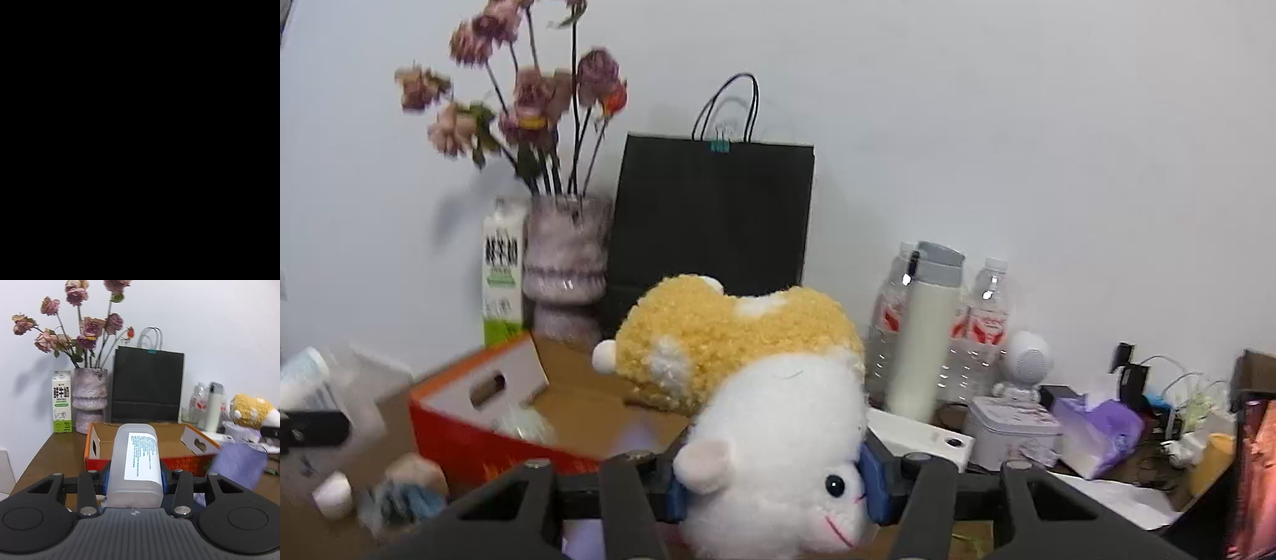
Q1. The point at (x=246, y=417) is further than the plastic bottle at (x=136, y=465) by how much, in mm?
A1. 112

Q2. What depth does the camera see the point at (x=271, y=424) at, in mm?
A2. 198

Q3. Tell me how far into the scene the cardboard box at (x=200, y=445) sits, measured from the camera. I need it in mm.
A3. 463

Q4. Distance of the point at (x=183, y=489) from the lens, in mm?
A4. 78

